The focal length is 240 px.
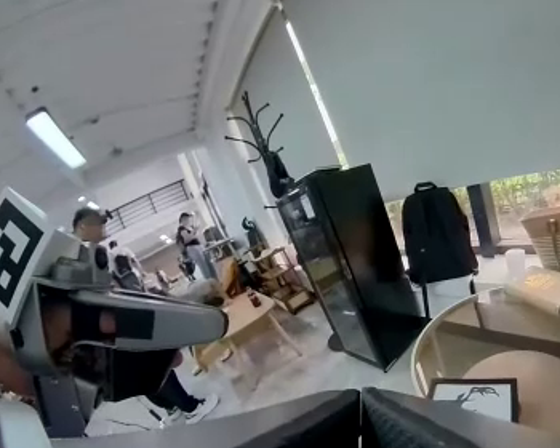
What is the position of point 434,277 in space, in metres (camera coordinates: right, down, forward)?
(0.741, 0.246, 0.994)

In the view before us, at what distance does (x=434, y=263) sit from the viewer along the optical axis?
995mm

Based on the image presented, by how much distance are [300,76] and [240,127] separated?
1584 millimetres

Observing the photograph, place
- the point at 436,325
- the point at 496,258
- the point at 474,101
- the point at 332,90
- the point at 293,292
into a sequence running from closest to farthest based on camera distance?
1. the point at 436,325
2. the point at 474,101
3. the point at 496,258
4. the point at 332,90
5. the point at 293,292

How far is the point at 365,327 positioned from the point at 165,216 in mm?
4910

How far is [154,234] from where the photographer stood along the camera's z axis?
4934 mm

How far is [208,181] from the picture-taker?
5.047m

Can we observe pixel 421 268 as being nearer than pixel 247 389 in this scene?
Yes

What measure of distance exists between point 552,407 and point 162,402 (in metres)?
2.416

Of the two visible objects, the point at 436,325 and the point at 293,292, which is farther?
the point at 293,292

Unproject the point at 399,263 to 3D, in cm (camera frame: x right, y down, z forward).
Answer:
(65.0, 20.6, 121.5)

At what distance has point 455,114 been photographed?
2.943ft

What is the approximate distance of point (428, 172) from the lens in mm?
1127

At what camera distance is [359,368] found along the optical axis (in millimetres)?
1240

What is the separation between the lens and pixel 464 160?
0.920m

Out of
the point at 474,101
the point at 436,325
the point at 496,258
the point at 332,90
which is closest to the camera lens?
the point at 436,325

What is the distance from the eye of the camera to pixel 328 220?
1.077m

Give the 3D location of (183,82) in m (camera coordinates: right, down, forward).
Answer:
(-1.309, -1.816, 3.108)

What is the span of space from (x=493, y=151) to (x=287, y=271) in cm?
266.5

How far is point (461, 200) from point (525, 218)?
1.321 ft

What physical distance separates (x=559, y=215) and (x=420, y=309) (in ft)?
3.156

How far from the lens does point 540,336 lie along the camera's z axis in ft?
1.382

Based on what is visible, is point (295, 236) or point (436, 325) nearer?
point (436, 325)
